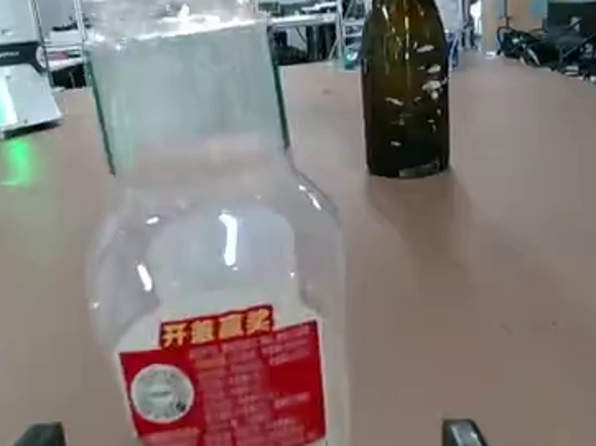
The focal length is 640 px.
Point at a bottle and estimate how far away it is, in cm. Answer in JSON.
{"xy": [404, 40], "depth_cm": 59.1}
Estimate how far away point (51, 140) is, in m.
1.023
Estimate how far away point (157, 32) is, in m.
0.120
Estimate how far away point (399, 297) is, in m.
0.389
